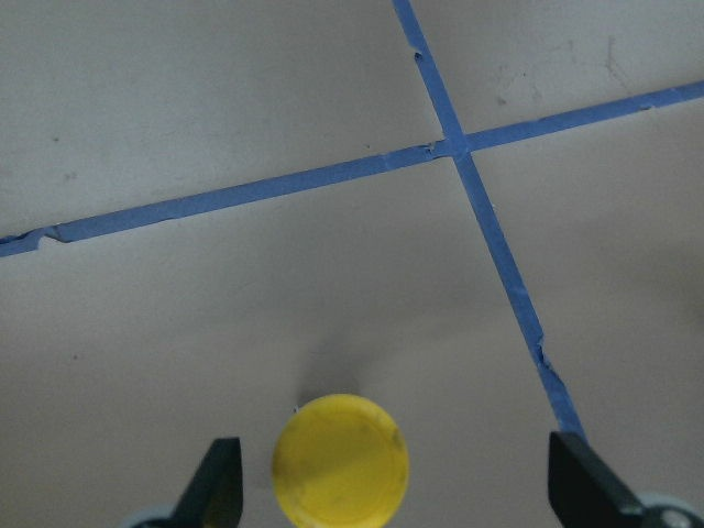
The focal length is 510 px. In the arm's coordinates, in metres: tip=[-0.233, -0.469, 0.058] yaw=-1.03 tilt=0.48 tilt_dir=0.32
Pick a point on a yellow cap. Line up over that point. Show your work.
Yellow cap: at (341, 455)
Spot straight below the gripper: (386, 448)
Offset right in the picture ≈ -0.014 m
Offset up in the picture ≈ -0.002 m
Picture right, in the arm's axes = (cos(yaw), sin(yaw)) = (cos(-1.03), sin(-1.03)) = (0.515, -0.857)
Picture up, in the arm's axes = (-sin(yaw), cos(yaw)) = (0.857, 0.515)
Move = offset right × picture right + offset up × picture up = -0.014 × (0.515, -0.857) + (-0.002) × (0.857, 0.515) = (-0.009, 0.011) m
Goal = tip + move = (-0.233, -0.469) + (-0.009, 0.011) = (-0.242, -0.458) m
Distance to move = √((-0.009)² + 0.011²) = 0.014 m
Lined up before moving (within 0.02 m)? 0.014 < 0.02, so yes
